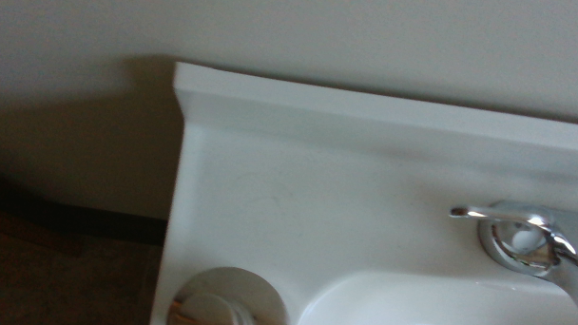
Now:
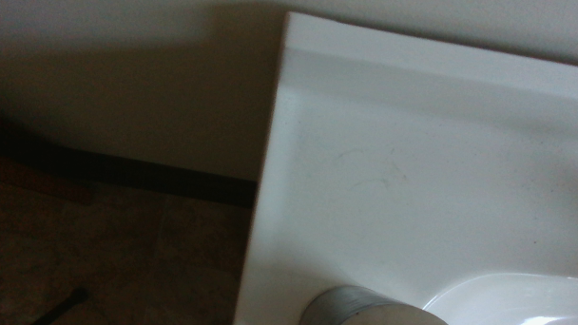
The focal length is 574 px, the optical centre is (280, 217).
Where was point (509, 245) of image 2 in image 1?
[377, 249]
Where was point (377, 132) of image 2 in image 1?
[267, 159]
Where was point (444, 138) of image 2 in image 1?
[322, 163]
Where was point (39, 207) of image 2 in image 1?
[32, 260]
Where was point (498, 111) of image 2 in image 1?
[359, 140]
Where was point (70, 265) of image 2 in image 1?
[59, 314]
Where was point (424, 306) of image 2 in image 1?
[308, 300]
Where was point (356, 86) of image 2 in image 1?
[245, 123]
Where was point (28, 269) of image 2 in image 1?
[19, 318]
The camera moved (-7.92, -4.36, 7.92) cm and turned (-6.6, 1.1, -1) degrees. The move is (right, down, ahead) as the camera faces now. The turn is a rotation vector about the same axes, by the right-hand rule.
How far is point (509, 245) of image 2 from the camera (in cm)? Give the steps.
Same point in image 1: (377, 249)
Lens distortion: small
Corrected for the turn = (377, 249) rotated by (6.6, -1.1, 1) degrees = (366, 184)
Shift in x = 366 − 509 = -143 px
Pixels from centre = 366 − 280 = 86 px
Depth = (focal length × move right − pixels from centre × move ahead) ÷ shift = (574 × (-7.92) − 86 × 7.92) ÷ (-143) = (-4546.08 − 681.12) ÷ (-143) = -5227.2 ÷ (-143) = 36.6 cm
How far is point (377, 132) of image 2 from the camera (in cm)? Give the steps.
Same point in image 1: (267, 159)
Lens distortion: small
Corrected for the turn = (267, 159) rotated by (6.6, -1.1, 1) degrees = (257, 91)
Shift in x = 257 − 377 = -120 px
Pixels from centre = 257 − 280 = -23 px
Depth = (focal length × move right − pixels from centre × move ahead) ÷ shift = (574 × (-7.92) − (-23) × 7.92) ÷ (-120) = (-4546.08 − (-182.16)) ÷ (-120) = -4363.92 ÷ (-120) = 36.4 cm
